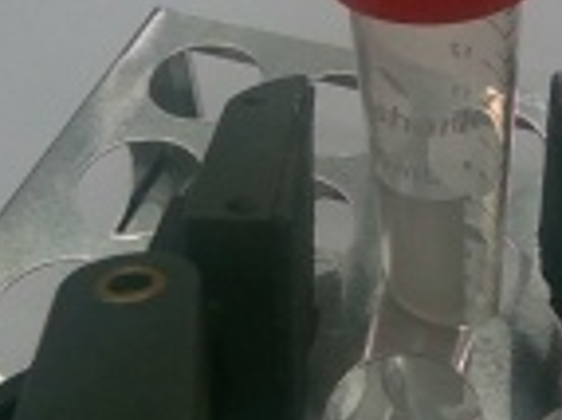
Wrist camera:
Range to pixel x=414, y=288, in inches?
3.7 inches.

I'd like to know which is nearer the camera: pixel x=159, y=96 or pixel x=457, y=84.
Pixel x=457, y=84.

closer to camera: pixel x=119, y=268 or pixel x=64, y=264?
Pixel x=119, y=268.

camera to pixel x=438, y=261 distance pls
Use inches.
3.7 inches.

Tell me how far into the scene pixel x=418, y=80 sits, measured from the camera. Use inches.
3.1 inches.

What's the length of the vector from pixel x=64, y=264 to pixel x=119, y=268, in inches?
1.6 inches.

